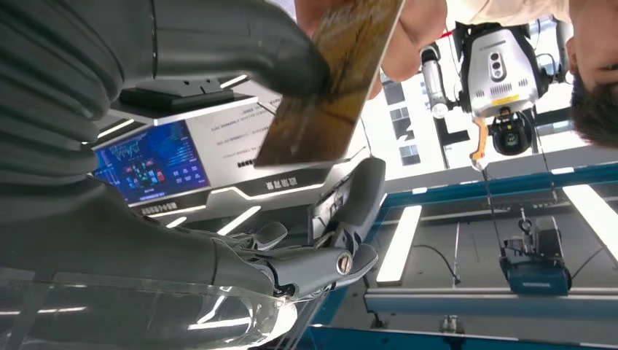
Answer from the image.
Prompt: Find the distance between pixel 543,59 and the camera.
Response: The depth of pixel 543,59 is 56.2 inches.

